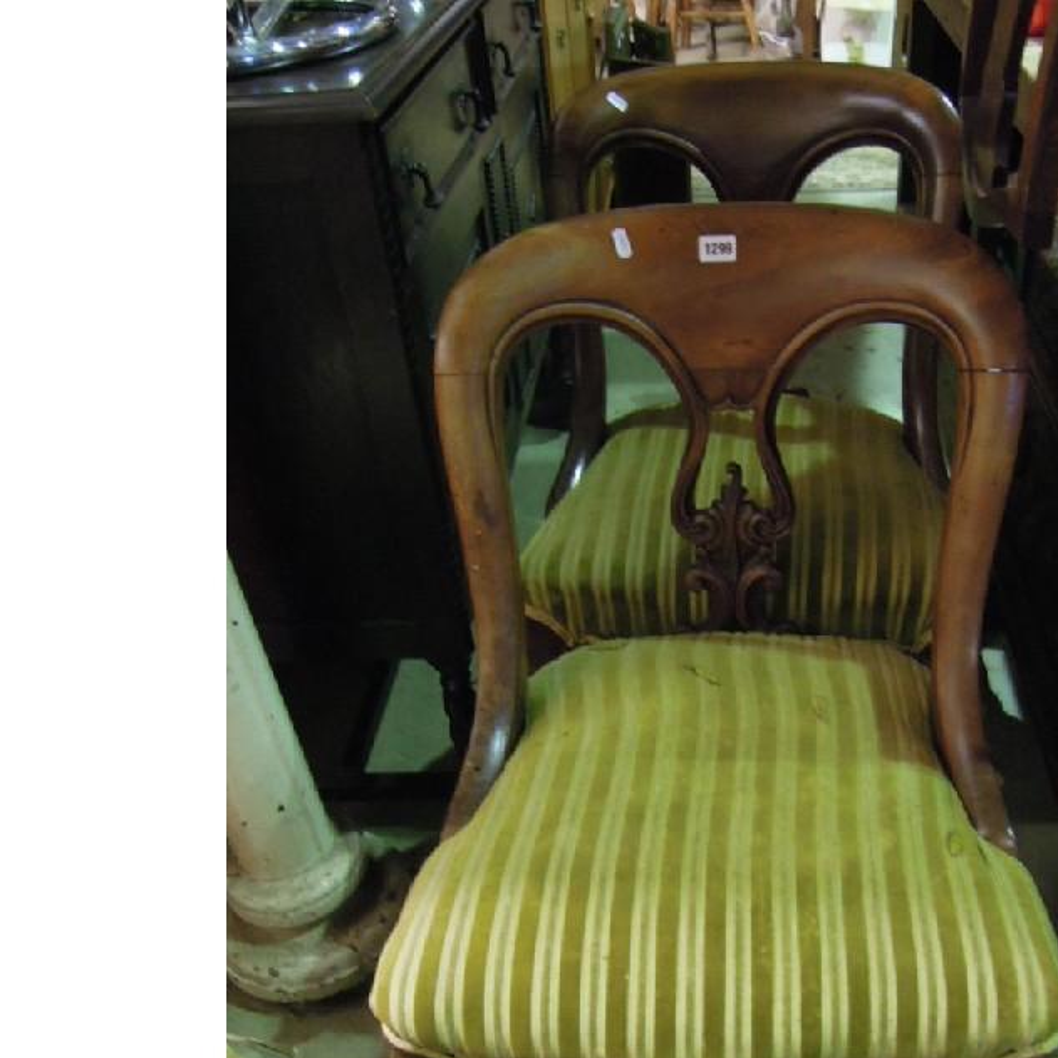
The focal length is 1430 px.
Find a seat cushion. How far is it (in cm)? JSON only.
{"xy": [721, 887], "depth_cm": 100.0}
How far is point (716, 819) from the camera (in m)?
1.044
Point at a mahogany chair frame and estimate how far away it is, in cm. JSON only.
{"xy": [755, 165], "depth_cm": 136.4}
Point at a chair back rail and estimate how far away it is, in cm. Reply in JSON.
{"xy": [733, 368], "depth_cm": 107.9}
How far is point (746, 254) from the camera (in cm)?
103.8
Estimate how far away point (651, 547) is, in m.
1.318
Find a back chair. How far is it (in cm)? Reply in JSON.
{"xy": [839, 438], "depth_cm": 142.6}
